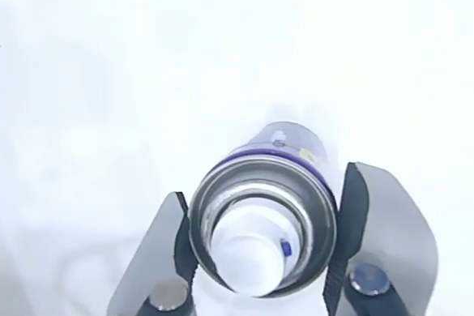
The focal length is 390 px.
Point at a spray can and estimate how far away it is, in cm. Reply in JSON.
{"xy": [261, 215], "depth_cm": 8.9}
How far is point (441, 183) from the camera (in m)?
0.197
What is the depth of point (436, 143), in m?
0.191
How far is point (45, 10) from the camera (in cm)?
19.1
